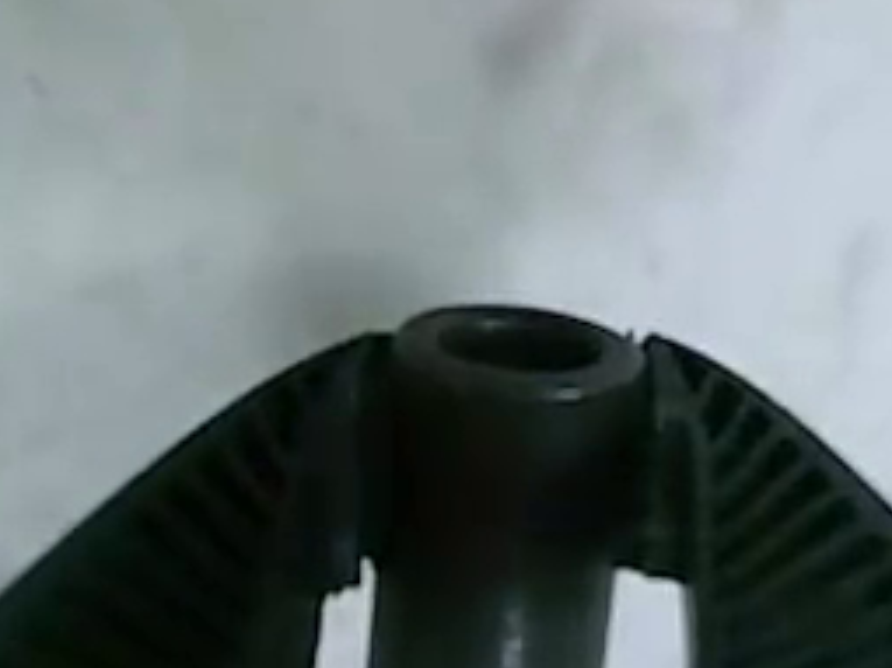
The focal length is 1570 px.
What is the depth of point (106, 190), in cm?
14.3
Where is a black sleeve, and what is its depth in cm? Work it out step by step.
Pixel: (494, 659)
Edges: (371, 560), (616, 572)
Span in pixels = √((616 - 371)² + (572 - 560)²) = 245 px
Real span ≈ 1.9 cm
Distance = focal length × real span / span in pixels = 1570 × 1.9 / 245 = 12.2 cm
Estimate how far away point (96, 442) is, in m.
0.15
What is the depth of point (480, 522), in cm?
11.7
